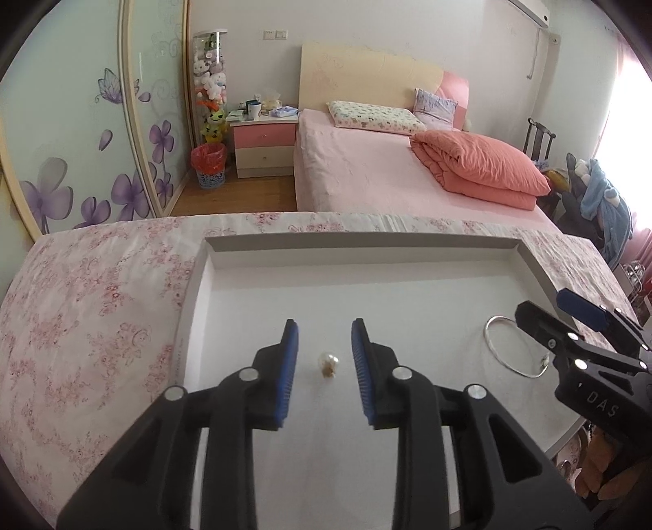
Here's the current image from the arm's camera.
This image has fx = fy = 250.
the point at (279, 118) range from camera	57.5 in
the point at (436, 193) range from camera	38.1 in
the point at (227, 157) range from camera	66.4 in
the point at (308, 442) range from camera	4.6 in
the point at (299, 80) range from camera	59.7 in
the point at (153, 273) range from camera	7.4 in
